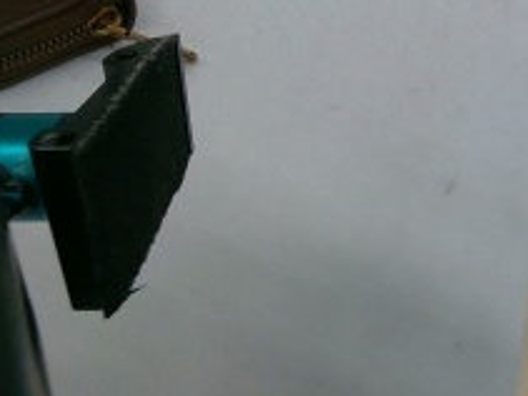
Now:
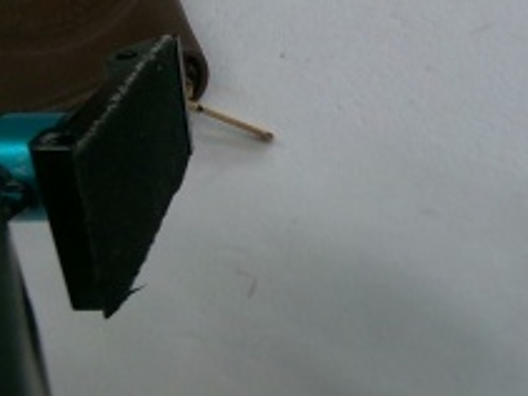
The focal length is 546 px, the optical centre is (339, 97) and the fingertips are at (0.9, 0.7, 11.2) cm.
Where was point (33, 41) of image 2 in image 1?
out of view
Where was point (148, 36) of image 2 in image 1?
out of view
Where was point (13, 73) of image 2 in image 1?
out of view
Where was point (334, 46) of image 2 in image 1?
out of view
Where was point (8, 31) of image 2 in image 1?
out of view
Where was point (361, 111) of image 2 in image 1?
[278, 32]
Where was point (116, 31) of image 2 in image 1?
out of view
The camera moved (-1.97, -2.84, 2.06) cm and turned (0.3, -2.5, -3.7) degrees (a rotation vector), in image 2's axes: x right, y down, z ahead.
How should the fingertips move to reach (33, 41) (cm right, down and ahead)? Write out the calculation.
Same point in image 1: out of view, so can't triangulate
Depth by eye ~ 16.5 cm
Right of the camera = (x - centre x) * depth / focal length = (33 - 339) * 16.5 / 546 = -9.2 cm
Down from the camera = (y - centre y) * depth / focal length = (41 - 97) * 16.5 / 546 = -1.7 cm
From the fingertips = (right, down, depth) - fingertips = (-9.2, -1.7, 16.5) - (0.9, 0.7, 11.2) = (-10.1, -2.4, 5.3) cm
Would the fingertips close on that exact spot? no
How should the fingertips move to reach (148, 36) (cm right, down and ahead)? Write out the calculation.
Same point in image 1: out of view, so can't triangulate
Depth by eye ~ 16.8 cm
Right of the camera = (x - centre x) * depth / focal length = (148 - 339) * 16.8 / 546 = -5.9 cm
Down from the camera = (y - centre y) * depth / focal length = (36 - 97) * 16.8 / 546 = -1.9 cm
From the fingertips = (right, down, depth) - fingertips = (-5.9, -1.9, 16.8) - (0.9, 0.7, 11.2) = (-6.8, -2.6, 5.6) cm
Would the fingertips close on that exact spot? no
